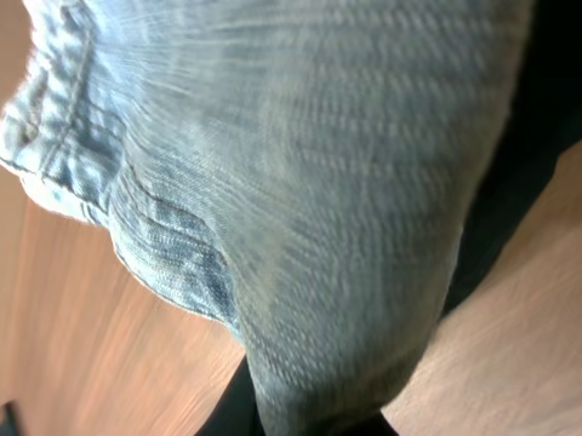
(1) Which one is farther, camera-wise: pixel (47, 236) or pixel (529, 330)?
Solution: pixel (47, 236)
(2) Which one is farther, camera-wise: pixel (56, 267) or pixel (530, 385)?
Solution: pixel (56, 267)
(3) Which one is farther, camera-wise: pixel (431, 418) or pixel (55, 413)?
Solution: pixel (55, 413)
